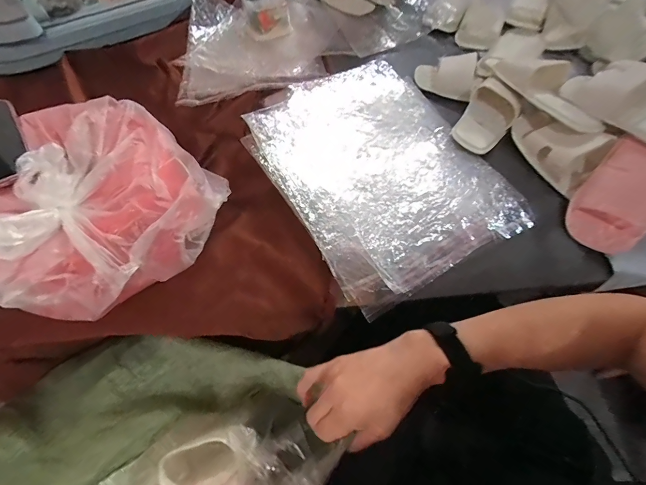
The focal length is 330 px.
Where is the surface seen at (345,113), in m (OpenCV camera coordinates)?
(0.041, -0.240, 0.614)

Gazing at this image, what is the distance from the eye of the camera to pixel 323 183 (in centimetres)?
53.0

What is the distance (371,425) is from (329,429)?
4.3cm

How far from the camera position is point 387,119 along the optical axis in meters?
0.615

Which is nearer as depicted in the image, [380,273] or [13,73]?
[380,273]

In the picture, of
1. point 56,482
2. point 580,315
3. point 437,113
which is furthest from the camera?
point 437,113

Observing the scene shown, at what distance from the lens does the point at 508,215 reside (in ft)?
1.703

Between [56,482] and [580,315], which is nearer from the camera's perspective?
[580,315]

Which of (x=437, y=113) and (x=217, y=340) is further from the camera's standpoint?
(x=437, y=113)

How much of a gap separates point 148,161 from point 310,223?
0.740 ft

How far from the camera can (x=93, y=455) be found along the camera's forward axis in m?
0.437

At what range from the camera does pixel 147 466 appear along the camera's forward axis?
1.618ft

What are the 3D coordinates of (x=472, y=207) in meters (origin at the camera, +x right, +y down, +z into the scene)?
(0.237, -0.056, 0.521)

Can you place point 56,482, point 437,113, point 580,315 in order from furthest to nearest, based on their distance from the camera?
point 437,113 > point 56,482 > point 580,315

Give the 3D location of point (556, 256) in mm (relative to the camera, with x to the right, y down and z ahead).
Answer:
(356, 21, 501)

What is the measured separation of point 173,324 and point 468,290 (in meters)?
0.422

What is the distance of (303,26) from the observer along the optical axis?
2.545 ft

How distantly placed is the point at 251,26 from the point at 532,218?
74.0 cm

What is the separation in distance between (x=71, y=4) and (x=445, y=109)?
0.809 m

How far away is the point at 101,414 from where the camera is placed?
0.458 metres

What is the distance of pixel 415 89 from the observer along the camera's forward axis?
0.650 m

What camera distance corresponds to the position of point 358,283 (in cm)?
45.6

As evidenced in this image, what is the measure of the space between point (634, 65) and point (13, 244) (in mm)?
961
